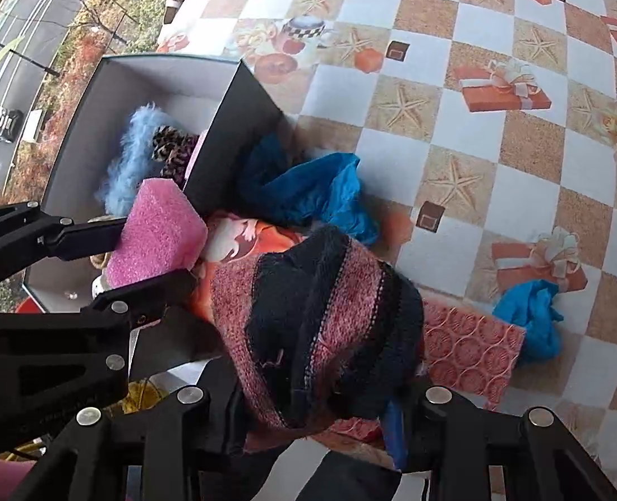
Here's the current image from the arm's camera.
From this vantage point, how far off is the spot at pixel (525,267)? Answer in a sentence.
The depth of the spot at pixel (525,267) is 259mm.
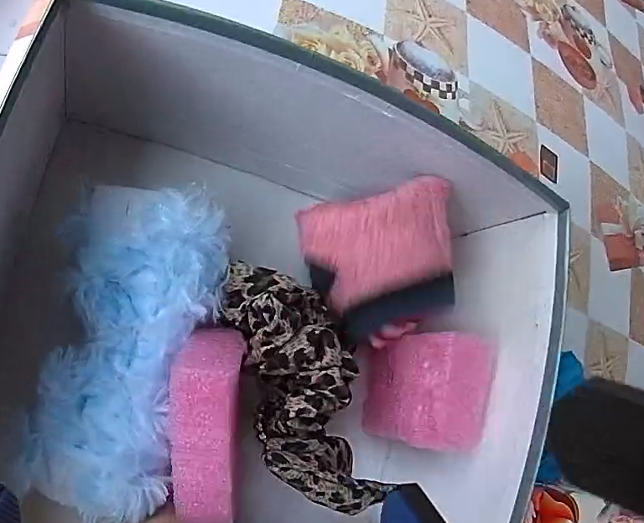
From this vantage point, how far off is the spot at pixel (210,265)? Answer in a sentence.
The depth of the spot at pixel (210,265) is 181mm.
